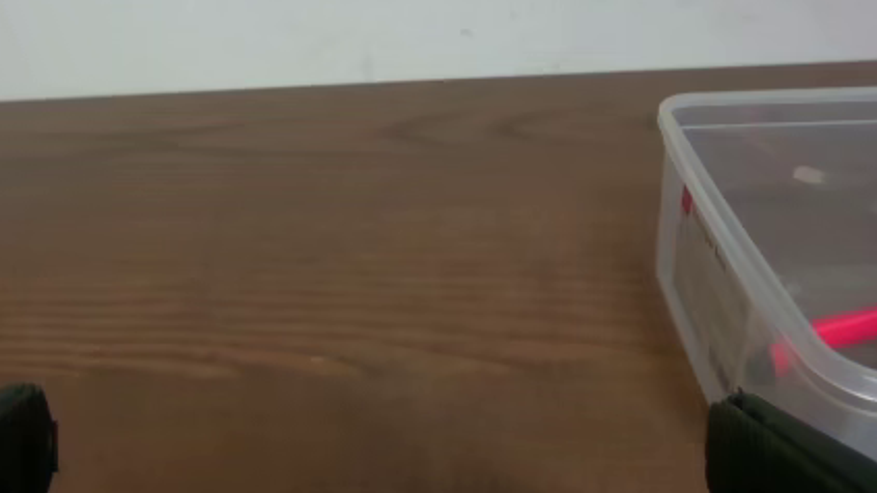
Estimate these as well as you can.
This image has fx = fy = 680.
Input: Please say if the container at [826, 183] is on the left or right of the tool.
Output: right
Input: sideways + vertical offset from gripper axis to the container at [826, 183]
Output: 0.223 m to the right, 0.073 m down
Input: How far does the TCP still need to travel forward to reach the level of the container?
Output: 0.231 m
